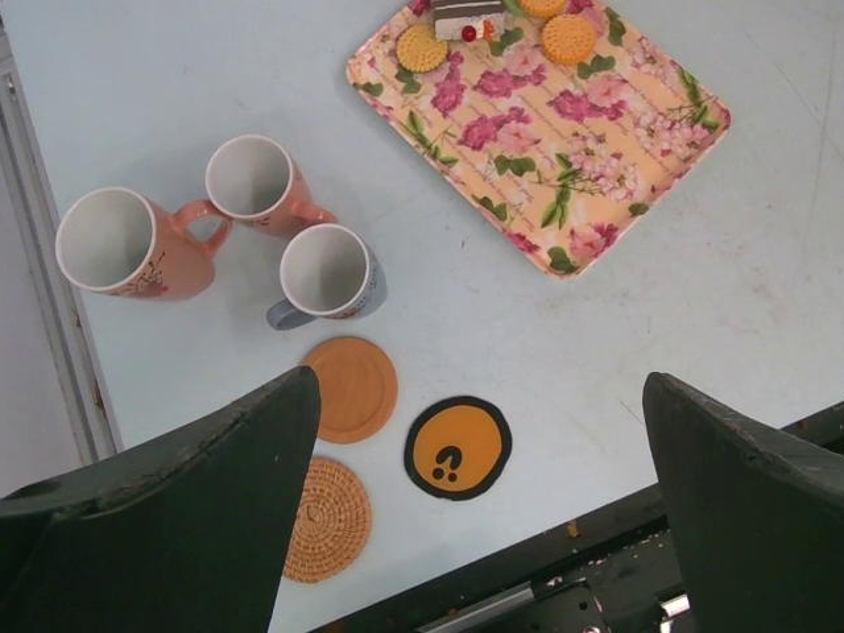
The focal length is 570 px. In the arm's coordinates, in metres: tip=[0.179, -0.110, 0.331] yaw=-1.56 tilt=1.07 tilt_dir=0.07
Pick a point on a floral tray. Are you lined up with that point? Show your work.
Floral tray: at (561, 144)
Spot straight below the gripper: (524, 409)
Error right in the picture: about 0.035 m
Error up in the picture: about 0.232 m
Picture right, in the arm's axes = (cos(yaw), sin(yaw)) = (cos(-1.56), sin(-1.56)) = (0.011, -1.000)
Picture up, in the arm's axes = (-sin(yaw), cos(yaw)) = (1.000, 0.011)
Move = error right * picture right + error up * picture up = 0.035 * (0.011, -1.000) + 0.232 * (1.000, 0.011) = (0.232, -0.032) m
New position = tip + move = (0.179, -0.110) + (0.232, -0.032) = (0.411, -0.142) m
Distance to move = sqrt(0.232^2 + (-0.032)^2) = 0.234 m
Lined up (within 0.02 m)? 0.234 >= 0.02, so no
